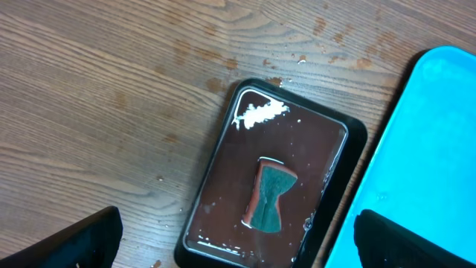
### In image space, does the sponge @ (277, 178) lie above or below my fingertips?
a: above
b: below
a

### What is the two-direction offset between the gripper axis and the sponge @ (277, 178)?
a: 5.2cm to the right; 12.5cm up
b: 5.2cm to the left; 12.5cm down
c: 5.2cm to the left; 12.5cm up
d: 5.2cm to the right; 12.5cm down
d

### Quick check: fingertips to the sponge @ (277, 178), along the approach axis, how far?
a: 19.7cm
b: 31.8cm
a

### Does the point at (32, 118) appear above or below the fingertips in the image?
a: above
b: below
a

